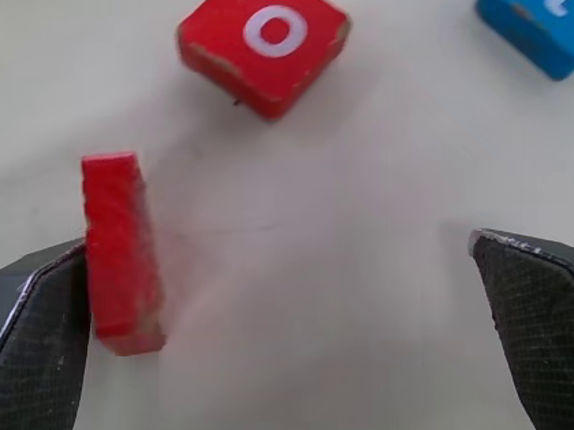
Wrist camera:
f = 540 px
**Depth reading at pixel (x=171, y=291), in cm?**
Approx. 11.1 centimetres

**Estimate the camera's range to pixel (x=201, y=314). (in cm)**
Approx. 11.0 centimetres

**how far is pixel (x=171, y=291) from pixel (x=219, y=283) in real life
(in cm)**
Approx. 1.0 centimetres

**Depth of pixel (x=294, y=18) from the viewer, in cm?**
Approx. 12.2 centimetres

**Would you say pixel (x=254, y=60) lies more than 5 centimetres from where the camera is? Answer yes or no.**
Yes

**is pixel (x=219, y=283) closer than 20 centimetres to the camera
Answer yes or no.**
Yes

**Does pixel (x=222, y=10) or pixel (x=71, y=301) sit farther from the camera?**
Pixel (x=222, y=10)

